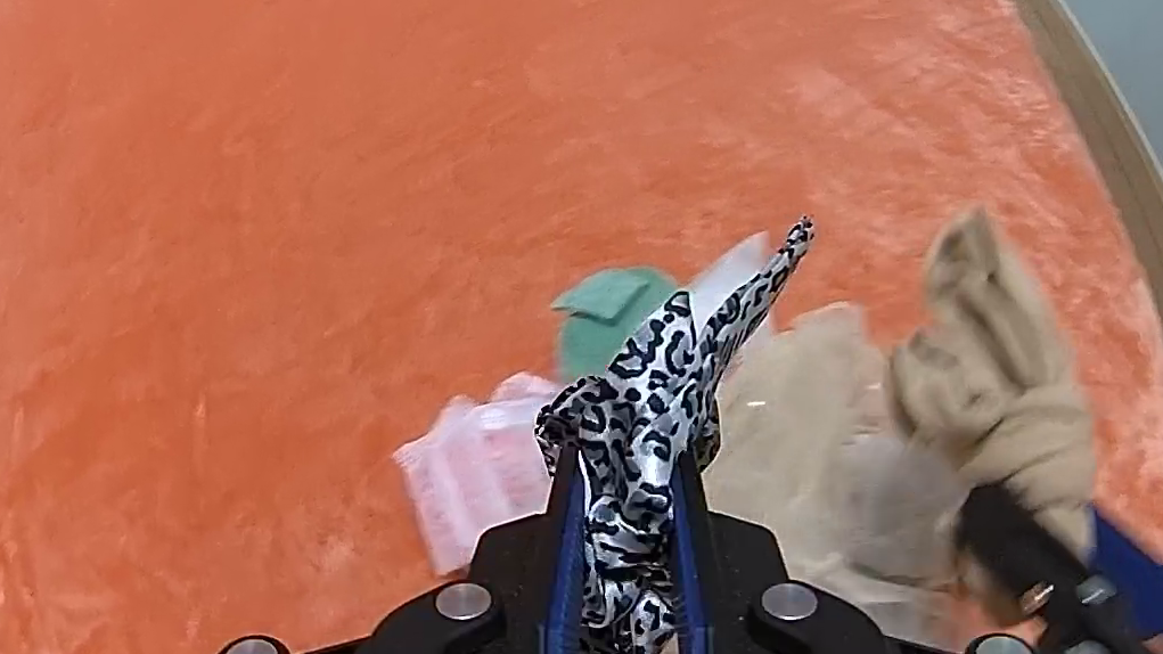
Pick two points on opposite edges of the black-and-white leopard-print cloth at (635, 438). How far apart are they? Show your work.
Actual size: about 2.9 cm
Edges: (543, 407), (705, 462)
Size in pixels = sqrt((705 - 543)^2 + (462 - 407)^2) = 171 px
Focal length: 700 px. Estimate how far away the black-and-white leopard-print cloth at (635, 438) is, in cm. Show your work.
Distance = focal length * actual size / size in pixels = 700 * 2.9 / 171 = 11.9 cm
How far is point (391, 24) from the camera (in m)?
0.40
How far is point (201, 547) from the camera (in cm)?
21.7
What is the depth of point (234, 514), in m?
0.23
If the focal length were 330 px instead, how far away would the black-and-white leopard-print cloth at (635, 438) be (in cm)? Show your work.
Distance = focal length * actual size / size in pixels = 330 * 2.9 / 171 = 5.6 cm
